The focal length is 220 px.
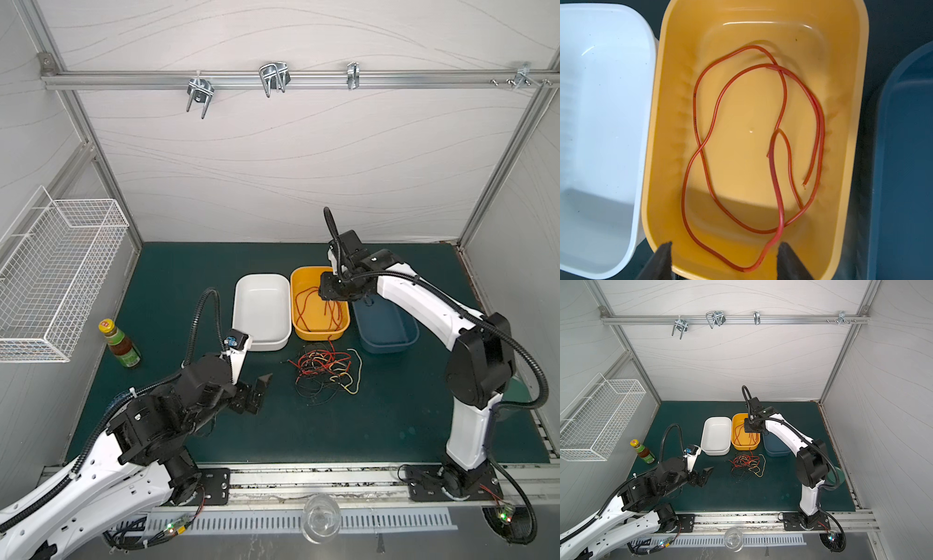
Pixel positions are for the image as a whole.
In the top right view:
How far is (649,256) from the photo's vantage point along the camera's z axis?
0.266 metres

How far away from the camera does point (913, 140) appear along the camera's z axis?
0.219 metres

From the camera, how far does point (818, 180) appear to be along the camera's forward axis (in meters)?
0.223

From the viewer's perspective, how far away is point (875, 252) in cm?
16.8

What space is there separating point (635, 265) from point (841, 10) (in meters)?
0.333

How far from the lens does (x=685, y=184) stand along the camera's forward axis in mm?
247

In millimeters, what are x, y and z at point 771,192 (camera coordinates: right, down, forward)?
(24, 50, 239)

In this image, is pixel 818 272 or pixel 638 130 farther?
pixel 638 130

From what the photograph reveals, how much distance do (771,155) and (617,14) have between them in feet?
0.650

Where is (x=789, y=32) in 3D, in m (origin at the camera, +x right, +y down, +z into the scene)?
(0.043, -0.102, 0.229)

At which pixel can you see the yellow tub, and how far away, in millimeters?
(755, 4), 211 millimeters

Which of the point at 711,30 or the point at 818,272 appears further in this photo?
the point at 711,30

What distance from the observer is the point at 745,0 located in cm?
20.5

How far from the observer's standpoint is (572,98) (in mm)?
263

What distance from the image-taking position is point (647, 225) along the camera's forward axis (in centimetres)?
19.2

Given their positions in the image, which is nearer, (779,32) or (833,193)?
(833,193)

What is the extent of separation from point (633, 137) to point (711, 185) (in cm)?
11.2

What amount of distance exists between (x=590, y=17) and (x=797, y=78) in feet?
0.720
